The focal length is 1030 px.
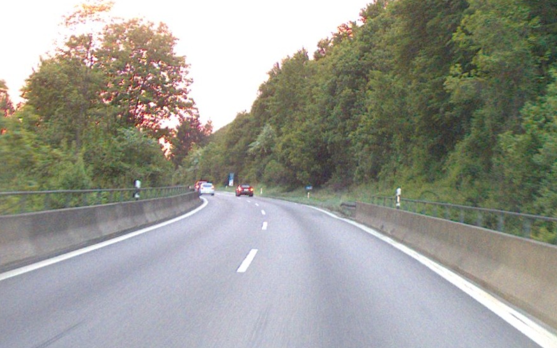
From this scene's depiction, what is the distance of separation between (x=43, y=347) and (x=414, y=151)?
199ft

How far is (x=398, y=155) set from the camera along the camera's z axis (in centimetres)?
7294

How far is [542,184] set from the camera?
127 ft

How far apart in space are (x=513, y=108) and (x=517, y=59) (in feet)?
7.08

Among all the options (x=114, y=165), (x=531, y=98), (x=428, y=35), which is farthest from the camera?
(x=114, y=165)

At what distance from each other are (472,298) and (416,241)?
1228cm

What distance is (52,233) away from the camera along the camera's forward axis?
22.3m

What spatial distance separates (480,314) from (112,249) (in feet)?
41.4

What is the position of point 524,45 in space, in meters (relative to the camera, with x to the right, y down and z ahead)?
(11.14, -5.57, 46.21)

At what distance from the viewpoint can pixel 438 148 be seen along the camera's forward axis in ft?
226

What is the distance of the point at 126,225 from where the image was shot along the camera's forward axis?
31502 millimetres

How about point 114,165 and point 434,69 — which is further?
point 114,165

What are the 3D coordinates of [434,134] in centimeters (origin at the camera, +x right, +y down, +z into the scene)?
(1029, -248, 6741)

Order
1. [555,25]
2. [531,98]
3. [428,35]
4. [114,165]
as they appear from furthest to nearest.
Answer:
1. [114,165]
2. [428,35]
3. [555,25]
4. [531,98]

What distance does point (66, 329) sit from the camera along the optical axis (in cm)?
1108

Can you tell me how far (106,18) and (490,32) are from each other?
36625 millimetres

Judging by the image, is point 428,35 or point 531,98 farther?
point 428,35

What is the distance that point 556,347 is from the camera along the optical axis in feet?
32.3

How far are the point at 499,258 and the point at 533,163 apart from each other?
26.2 m

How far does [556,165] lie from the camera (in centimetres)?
3620

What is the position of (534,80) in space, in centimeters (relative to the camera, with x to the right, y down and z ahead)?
(1161, -406, 4614)

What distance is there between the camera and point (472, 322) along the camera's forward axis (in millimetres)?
11745

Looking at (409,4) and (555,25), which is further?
(409,4)
